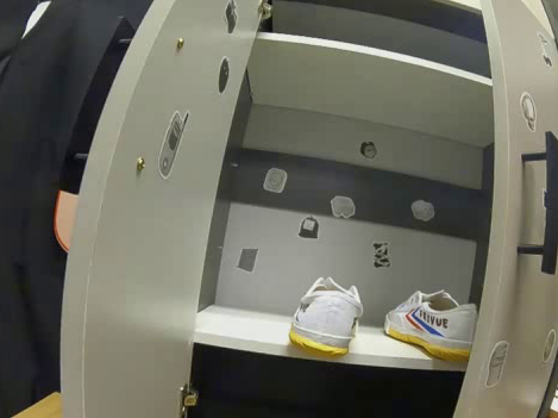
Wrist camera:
### 2 in of clearance, enough for the white shoe at 326,317?
Nope.

### How far does the white shoe at 326,317 lie from the point of view of this shot? Round it.
Approx. 16 in.

### What distance is the yellow sole at 458,355 from the camera at? Round it.
Approx. 17 in.

